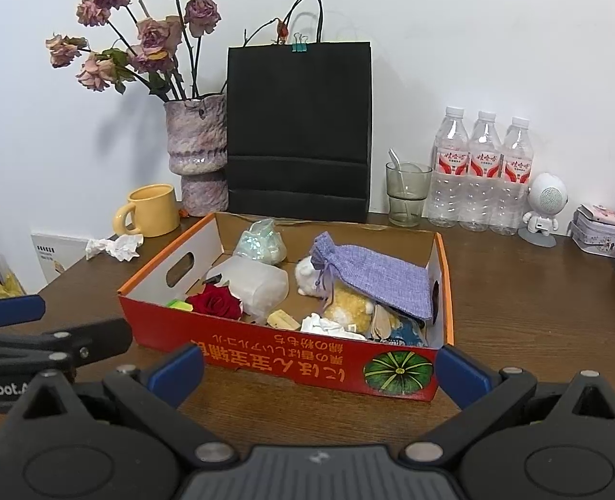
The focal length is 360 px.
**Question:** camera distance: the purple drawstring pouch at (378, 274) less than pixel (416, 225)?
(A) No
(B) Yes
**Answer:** B

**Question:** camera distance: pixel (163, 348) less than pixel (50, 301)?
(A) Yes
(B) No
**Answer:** A

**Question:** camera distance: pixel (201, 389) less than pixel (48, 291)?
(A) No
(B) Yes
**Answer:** B

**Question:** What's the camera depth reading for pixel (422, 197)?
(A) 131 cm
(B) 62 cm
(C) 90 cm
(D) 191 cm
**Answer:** B

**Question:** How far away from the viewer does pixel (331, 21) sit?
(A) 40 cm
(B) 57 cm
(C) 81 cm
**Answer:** B

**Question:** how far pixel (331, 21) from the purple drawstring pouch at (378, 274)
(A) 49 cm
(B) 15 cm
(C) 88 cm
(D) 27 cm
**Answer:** A

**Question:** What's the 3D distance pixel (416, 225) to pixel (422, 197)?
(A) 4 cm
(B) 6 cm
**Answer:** B

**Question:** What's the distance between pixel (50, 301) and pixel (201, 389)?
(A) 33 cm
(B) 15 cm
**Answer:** A

